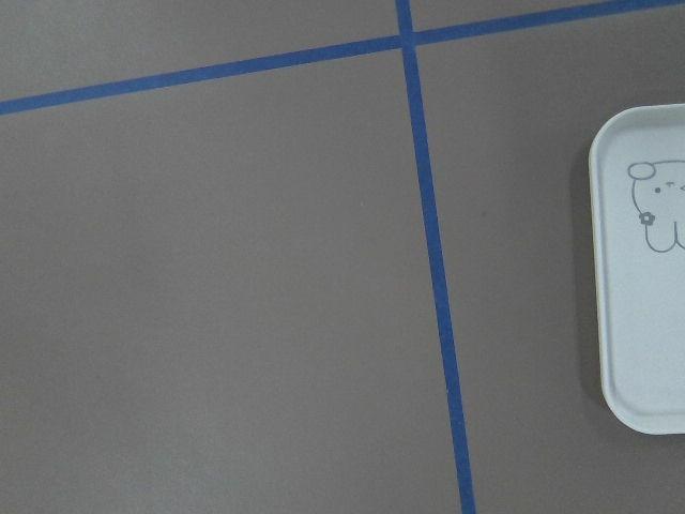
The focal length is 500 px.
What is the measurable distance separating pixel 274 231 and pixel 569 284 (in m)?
0.21

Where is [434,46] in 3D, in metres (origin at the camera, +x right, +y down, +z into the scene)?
(0.065, -0.152, 0.355)

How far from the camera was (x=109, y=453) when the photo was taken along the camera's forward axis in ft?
1.23

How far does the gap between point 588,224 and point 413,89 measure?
155mm

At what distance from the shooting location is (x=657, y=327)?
343 millimetres

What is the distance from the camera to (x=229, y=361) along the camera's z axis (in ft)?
1.21

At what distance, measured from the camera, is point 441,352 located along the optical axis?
1.168 feet

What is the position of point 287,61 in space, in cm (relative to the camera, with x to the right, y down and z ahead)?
(-4.1, -14.5, 36.3)

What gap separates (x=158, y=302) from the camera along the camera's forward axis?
37.1 cm

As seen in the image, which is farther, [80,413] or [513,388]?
[80,413]

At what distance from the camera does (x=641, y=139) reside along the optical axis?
1.125ft

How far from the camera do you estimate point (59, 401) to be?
14.85 inches

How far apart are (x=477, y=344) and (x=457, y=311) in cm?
2.8

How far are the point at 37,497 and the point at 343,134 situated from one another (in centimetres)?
36.0

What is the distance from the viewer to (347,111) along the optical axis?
36.0 cm

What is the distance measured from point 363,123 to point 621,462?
11.83 inches

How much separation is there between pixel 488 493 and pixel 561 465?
0.06 metres

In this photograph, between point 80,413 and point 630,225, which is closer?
point 630,225

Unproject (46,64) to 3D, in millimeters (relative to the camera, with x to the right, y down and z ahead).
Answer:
(-225, -148, 376)

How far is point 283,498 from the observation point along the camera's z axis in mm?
365
